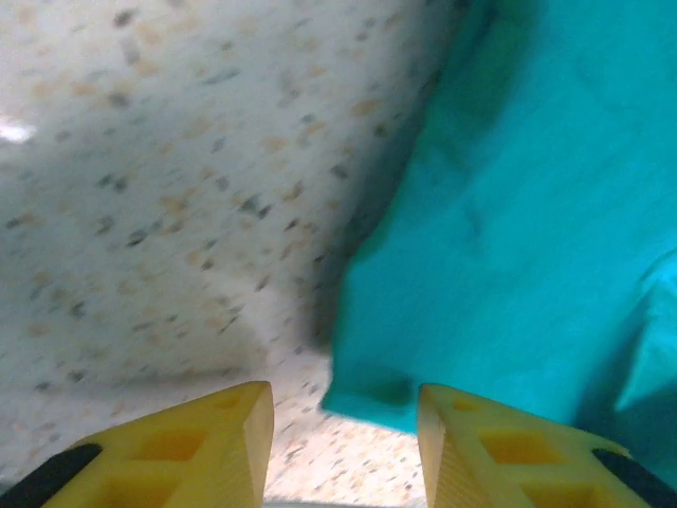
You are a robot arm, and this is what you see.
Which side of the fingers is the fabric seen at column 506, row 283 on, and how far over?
3.9 cm to the right
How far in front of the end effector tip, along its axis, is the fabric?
1.8 cm
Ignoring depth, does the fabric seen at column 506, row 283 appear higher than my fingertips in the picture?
yes
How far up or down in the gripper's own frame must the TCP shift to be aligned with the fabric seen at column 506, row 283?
2.2 cm up
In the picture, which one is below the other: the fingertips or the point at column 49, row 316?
the fingertips
